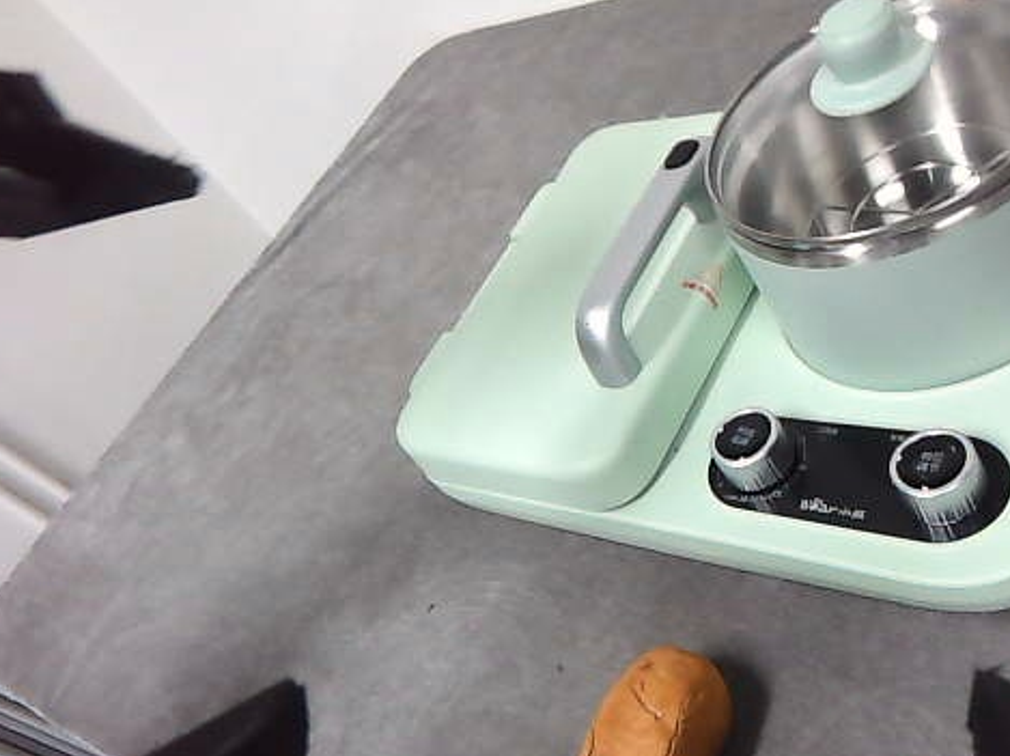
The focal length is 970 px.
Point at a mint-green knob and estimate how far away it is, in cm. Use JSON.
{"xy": [875, 57], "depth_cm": 36.4}
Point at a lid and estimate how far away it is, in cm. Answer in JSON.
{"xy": [894, 123], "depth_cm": 38.9}
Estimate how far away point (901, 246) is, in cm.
35.7
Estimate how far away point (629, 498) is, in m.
0.459
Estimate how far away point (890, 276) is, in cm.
36.9
